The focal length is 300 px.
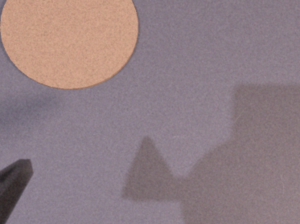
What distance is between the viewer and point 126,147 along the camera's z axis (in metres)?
0.203

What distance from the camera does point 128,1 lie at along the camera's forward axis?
0.706 feet

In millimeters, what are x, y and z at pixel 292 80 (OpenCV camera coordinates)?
(108, -24, 221)

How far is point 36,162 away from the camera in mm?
197

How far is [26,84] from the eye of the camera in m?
0.204

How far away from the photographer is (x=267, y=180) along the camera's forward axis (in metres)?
0.208

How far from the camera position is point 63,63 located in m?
0.204

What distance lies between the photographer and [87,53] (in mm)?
207

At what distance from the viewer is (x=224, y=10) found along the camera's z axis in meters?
0.225

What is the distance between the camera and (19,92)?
0.665 ft
